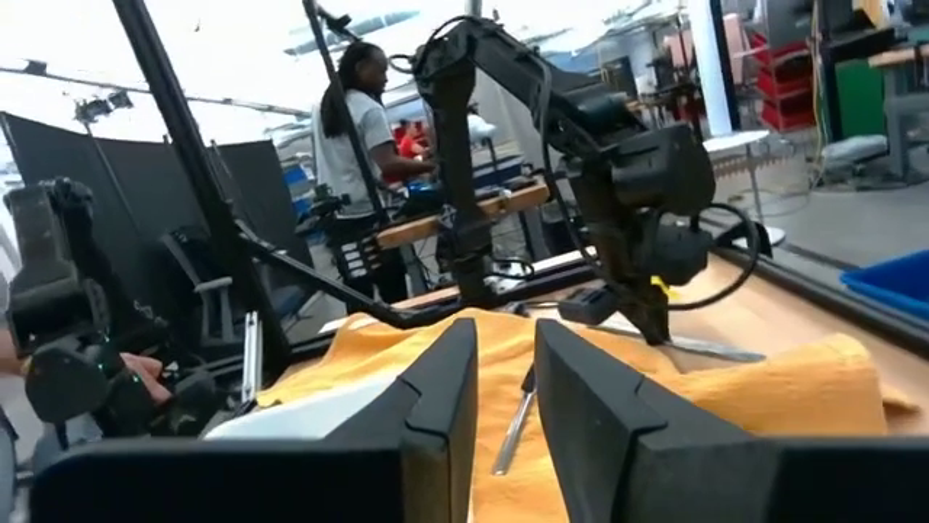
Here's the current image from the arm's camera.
the mustard-yellow cloth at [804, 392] along-axis offset from the gripper tips (centimeters): 16.8
up-down alignment to the mustard-yellow cloth, tool frame (centimeters): 13.9 down
the mustard-yellow cloth left/right from fingers (centimeters): 22.0 to the right
